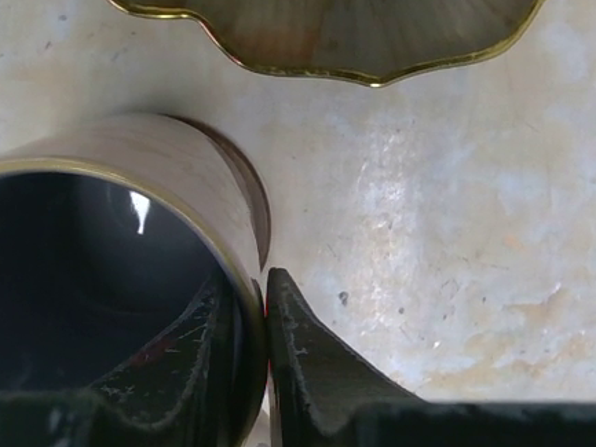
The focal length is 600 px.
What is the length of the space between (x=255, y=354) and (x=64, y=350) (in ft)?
0.279

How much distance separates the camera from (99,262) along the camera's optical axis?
0.691 feet

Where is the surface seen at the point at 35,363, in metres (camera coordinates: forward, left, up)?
(0.165, 0.074, -0.039)

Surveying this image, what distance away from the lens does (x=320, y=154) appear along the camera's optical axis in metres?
0.240

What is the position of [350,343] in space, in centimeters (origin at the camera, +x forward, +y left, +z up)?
(26.0, -2.2, -5.1)

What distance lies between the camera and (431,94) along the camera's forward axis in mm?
238

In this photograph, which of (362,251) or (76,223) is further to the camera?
(362,251)

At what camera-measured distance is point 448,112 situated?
0.240m

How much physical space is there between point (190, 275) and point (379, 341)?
91 mm

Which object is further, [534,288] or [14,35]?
[534,288]

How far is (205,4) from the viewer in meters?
0.191

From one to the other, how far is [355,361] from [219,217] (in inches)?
2.04

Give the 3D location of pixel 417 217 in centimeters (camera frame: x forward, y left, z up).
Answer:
(24.9, -4.9, 0.3)

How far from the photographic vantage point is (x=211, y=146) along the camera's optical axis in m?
0.215

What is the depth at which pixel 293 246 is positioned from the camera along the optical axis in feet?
0.813

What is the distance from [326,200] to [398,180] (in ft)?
0.099

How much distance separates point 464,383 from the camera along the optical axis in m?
0.269

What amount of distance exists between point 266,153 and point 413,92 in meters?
0.063

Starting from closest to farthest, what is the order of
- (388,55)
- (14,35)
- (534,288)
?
(388,55)
(14,35)
(534,288)

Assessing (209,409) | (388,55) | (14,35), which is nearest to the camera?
(209,409)

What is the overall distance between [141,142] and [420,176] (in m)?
0.125

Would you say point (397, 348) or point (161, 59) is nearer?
point (161, 59)

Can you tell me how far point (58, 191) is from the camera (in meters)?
0.200
